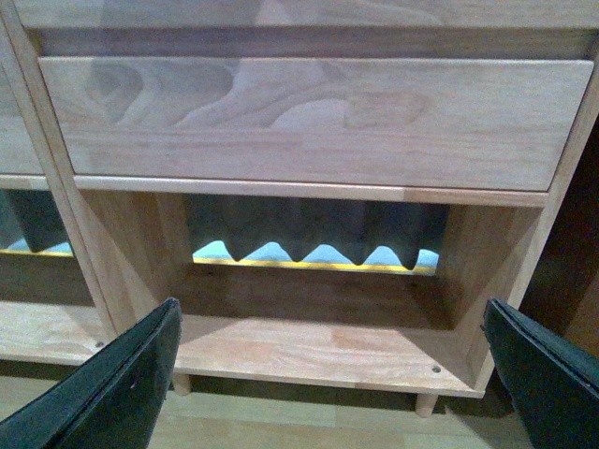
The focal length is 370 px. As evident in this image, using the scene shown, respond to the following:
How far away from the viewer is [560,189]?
0.398 m

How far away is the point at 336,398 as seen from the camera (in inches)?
29.40

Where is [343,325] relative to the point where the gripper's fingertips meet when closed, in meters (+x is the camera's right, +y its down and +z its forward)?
(0.075, 0.161, 0.610)

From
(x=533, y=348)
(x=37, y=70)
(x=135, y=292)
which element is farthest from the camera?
(x=135, y=292)

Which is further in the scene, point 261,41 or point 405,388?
point 405,388

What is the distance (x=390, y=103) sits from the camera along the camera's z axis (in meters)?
0.365

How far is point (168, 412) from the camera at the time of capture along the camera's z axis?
729mm

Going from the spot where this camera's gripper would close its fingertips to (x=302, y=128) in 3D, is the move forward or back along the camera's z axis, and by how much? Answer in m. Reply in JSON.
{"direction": "forward", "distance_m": 0.288}

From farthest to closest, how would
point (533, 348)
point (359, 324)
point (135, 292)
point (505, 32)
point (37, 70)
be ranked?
point (359, 324) → point (135, 292) → point (37, 70) → point (505, 32) → point (533, 348)

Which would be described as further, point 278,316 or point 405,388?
point 278,316

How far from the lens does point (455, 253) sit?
26.08 inches

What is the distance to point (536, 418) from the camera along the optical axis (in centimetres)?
8.2

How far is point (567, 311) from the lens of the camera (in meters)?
0.553

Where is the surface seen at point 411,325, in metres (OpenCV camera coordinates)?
(0.212, 0.185, 0.705)

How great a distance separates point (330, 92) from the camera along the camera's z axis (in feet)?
1.197

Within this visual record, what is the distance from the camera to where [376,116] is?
1.225ft

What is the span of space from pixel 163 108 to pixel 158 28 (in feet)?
0.251

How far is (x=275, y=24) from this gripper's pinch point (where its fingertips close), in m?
0.319

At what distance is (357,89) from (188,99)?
0.172 m

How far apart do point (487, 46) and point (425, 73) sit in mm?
60

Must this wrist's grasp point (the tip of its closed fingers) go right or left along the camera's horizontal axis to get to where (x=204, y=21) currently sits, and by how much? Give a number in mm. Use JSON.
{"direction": "left", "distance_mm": 96}

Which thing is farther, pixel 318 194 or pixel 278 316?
pixel 278 316

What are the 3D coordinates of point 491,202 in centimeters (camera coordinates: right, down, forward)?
(21.5, -2.9, 41.5)

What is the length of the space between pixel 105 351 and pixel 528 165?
0.426 metres

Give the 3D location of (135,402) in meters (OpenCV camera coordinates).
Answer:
(-0.035, 0.037, 0.078)

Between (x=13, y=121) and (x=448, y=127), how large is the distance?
0.481 metres

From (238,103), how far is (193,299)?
20.45 inches
